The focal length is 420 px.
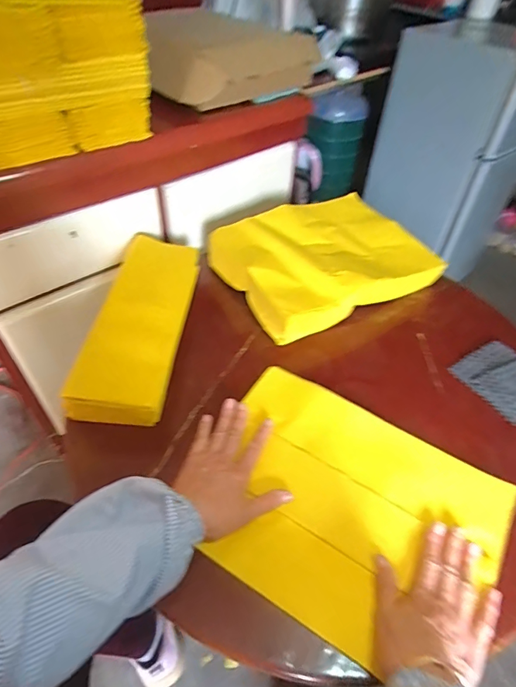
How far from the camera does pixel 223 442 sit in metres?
0.527

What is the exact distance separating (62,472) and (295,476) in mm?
762

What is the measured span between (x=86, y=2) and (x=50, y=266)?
1.255 feet

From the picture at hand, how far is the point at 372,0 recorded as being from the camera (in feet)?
4.102

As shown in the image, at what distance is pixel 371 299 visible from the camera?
0.725 meters

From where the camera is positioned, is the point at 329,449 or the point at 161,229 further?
the point at 161,229

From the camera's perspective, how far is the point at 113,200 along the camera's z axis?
2.352 feet

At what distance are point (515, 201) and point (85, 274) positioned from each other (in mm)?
2009

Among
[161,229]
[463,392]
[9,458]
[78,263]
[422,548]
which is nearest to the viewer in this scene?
[422,548]

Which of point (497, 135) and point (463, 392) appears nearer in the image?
point (463, 392)

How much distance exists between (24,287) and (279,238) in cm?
45.0

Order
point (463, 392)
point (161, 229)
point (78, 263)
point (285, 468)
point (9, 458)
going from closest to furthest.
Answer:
point (285, 468)
point (463, 392)
point (78, 263)
point (161, 229)
point (9, 458)

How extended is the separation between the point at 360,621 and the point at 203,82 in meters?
0.806

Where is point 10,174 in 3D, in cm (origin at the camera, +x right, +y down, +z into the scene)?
(-34.9, -23.9, 58.8)

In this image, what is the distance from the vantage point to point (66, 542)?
375 mm

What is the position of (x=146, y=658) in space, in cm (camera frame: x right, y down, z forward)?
(-19.0, 53.6, 70.8)

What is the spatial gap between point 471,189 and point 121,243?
1.063 meters

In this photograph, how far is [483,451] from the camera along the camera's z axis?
0.583m

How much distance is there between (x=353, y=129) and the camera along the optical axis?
5.133 ft

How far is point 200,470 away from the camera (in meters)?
0.496

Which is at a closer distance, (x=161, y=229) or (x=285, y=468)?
(x=285, y=468)

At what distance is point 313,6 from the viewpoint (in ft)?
3.782

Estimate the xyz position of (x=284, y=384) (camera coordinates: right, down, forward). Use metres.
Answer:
(0.039, 0.060, 0.618)
